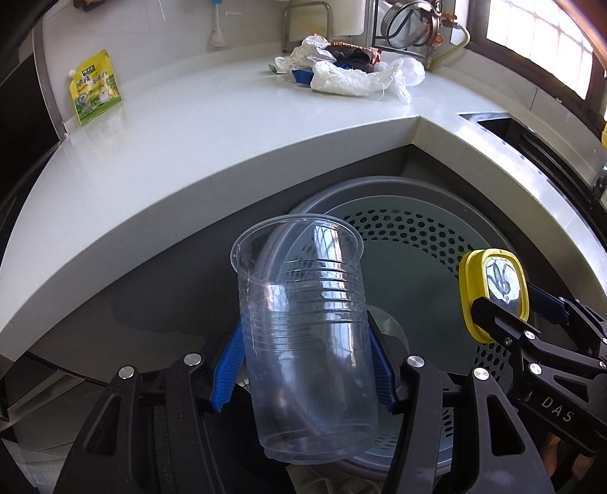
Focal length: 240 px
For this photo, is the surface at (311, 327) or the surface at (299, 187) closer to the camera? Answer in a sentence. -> Comparing how far the surface at (311, 327) and the surface at (299, 187) are from the camera, the nearer is the surface at (311, 327).
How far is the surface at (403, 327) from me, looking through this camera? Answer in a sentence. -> From where the picture was taken, the surface at (403, 327) is about 36.9 cm away.
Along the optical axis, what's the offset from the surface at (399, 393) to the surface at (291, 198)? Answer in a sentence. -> The extra depth of the surface at (291, 198) over the surface at (399, 393) is 12.8 cm.
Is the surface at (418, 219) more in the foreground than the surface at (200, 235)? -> no
